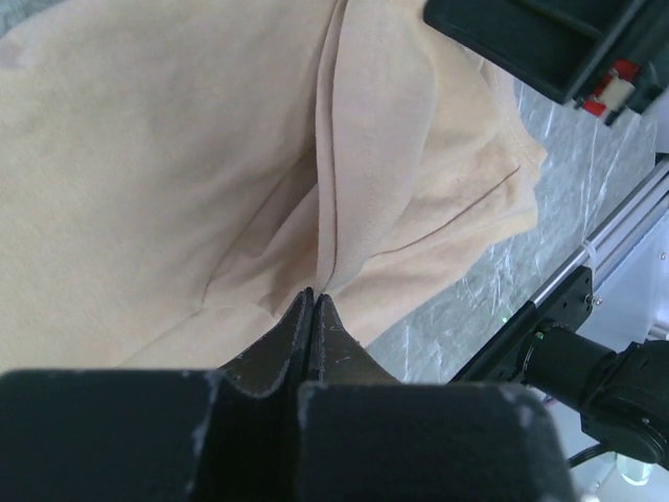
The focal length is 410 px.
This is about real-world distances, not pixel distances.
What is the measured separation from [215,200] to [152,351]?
0.078 m

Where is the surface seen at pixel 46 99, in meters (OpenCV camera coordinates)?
(-0.102, -0.055, 0.144)

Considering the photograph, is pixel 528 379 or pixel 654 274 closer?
pixel 528 379

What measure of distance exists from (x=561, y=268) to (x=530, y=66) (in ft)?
0.950

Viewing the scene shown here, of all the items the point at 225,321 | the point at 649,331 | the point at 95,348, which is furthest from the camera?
the point at 649,331

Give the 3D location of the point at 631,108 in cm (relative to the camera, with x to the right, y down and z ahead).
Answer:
(10.9, -5.3, 14.7)

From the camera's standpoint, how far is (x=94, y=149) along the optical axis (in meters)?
0.156

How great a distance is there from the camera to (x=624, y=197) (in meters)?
0.434

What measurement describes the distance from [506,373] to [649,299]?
1.131 ft

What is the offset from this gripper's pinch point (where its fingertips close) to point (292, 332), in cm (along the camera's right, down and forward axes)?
(-0.4, 0.2, -4.6)

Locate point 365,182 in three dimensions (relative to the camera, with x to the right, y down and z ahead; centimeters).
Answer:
(1.5, -3.3, 19.0)

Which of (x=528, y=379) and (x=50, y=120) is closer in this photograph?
(x=50, y=120)

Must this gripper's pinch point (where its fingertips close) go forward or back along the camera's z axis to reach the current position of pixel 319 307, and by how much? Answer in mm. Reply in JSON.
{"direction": "back", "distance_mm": 23}

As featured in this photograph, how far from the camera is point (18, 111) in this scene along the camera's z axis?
0.141m

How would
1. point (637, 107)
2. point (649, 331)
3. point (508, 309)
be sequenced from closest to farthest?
point (637, 107), point (508, 309), point (649, 331)

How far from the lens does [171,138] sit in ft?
0.560

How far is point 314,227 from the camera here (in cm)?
20.0

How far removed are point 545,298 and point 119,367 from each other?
36.4 cm

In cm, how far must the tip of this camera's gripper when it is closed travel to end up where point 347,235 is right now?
4.1

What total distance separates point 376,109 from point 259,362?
0.488ft

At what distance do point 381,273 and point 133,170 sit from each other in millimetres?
146

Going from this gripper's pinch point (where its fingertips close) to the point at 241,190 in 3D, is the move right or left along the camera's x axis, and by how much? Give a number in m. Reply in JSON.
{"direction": "left", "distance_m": 0.037}

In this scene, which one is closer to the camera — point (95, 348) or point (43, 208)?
point (43, 208)

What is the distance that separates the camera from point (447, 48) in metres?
0.210

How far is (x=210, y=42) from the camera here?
0.553ft

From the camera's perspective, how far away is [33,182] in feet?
0.489

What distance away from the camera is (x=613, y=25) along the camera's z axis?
0.140m
